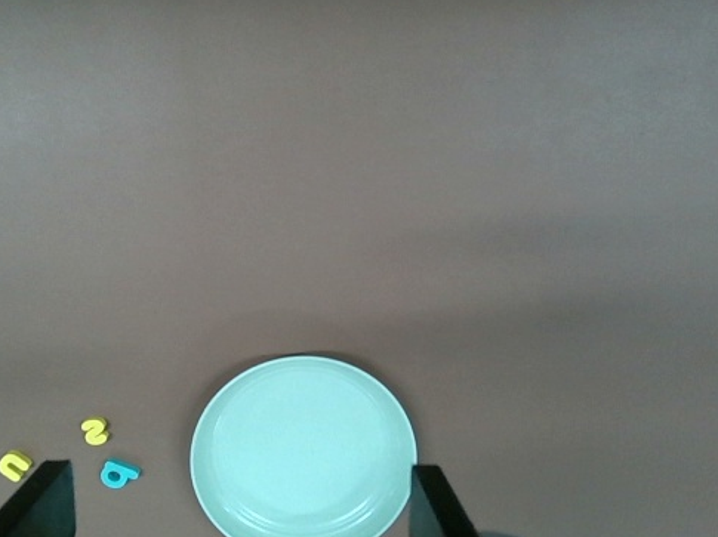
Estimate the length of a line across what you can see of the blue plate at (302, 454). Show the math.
Actual size ≈ 19.6 cm
Edges: (191, 460), (415, 460)
Size in pixels = 415 - 191 = 224 px
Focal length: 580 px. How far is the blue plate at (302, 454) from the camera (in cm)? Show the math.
Distance from the camera = focal length · actual size / size in pixels = 580 · 19.6 / 224 = 50.8 cm
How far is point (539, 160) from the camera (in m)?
0.47
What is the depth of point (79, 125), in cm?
46.9
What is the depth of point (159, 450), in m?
0.52
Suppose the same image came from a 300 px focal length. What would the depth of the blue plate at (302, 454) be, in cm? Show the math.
Distance from the camera = focal length · actual size / size in pixels = 300 · 19.6 / 224 = 26.2 cm
